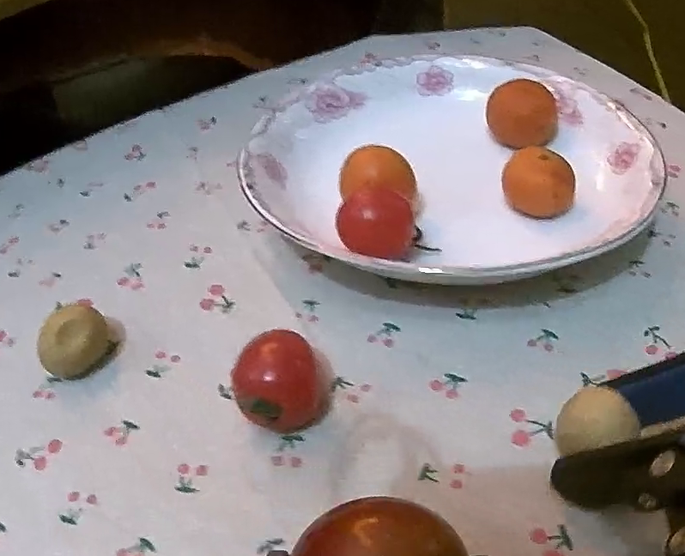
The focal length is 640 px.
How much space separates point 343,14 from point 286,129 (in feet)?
0.88

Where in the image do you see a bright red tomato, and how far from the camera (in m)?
(280, 380), 0.190 m

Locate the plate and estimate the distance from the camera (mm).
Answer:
(621, 226), 221 mm

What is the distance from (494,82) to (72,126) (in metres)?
0.31

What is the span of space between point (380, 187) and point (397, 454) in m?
0.10

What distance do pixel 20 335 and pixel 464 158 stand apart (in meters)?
0.22

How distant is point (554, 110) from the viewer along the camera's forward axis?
292 millimetres

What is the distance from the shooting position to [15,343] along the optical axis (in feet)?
0.81

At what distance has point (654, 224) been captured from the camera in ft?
0.87

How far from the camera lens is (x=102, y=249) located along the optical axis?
287mm

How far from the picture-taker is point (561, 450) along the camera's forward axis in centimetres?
16.6

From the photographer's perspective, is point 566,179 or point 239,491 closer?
point 239,491

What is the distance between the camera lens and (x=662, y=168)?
9.36 inches

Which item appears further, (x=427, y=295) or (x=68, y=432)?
(x=427, y=295)

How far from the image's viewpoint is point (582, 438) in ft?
0.52

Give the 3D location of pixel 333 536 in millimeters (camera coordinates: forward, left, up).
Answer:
(120, 2, -51)

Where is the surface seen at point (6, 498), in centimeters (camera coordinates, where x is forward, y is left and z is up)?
(18.9, 11.8, -7.0)

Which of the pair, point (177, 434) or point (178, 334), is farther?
point (178, 334)

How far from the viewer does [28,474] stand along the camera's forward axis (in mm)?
196
